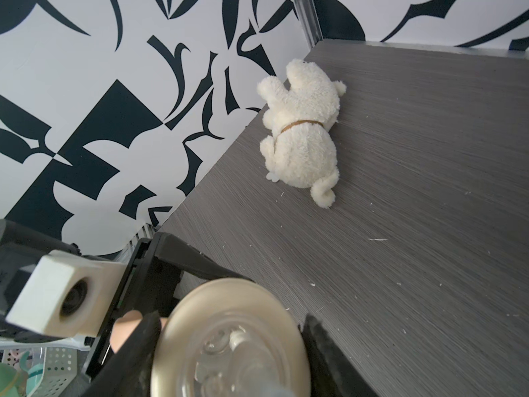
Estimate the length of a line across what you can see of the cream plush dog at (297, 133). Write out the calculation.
True span ~ 22.9 cm
Opposite edges: (293, 186), (303, 61)
Span in the image = sqrt((303 - 293)**2 + (186 - 61)**2) = 125 px
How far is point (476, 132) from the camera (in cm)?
32.9
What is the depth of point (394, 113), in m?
0.412
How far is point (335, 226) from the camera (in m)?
0.382
